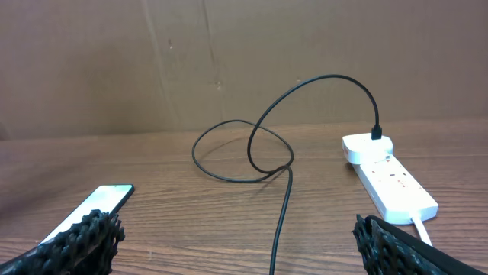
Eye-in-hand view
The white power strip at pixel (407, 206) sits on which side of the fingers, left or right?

right

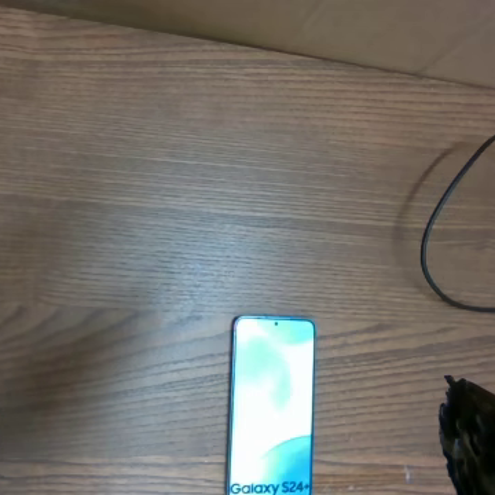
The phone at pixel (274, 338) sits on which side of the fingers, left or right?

right

